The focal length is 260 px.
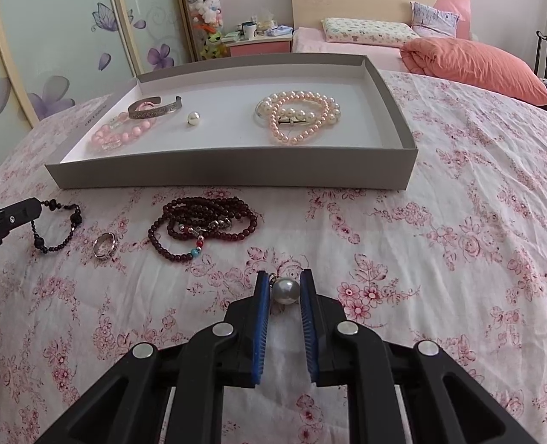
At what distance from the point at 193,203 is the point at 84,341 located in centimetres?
11.6

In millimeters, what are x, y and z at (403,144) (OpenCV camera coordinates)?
(88, -52, 157)

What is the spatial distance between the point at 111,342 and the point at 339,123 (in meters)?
0.237

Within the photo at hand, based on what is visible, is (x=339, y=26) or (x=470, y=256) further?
(x=339, y=26)

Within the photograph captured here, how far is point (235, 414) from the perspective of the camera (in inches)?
3.66

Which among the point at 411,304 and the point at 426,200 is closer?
the point at 411,304

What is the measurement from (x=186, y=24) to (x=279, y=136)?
2.209m

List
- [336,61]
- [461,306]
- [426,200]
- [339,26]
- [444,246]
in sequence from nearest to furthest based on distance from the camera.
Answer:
1. [461,306]
2. [444,246]
3. [426,200]
4. [336,61]
5. [339,26]

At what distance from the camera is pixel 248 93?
269mm

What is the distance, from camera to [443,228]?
140 millimetres

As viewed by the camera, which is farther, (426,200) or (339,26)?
(339,26)

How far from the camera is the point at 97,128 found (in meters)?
0.254

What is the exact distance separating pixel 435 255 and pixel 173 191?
0.590 ft

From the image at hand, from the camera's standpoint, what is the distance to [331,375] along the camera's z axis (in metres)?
0.062

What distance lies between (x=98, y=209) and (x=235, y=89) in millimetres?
202

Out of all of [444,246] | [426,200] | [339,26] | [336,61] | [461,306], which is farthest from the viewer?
[339,26]

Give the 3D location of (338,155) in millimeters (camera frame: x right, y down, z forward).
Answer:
(37, -38, 144)

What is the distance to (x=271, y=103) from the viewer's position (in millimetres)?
240

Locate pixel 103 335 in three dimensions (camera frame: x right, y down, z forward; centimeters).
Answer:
(-9.9, 6.6, 11.9)

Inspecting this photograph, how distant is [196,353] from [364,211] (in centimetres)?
12.7

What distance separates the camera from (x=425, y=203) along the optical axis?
15.4 cm

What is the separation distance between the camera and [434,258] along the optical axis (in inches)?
5.07

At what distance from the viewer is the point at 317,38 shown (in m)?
1.387
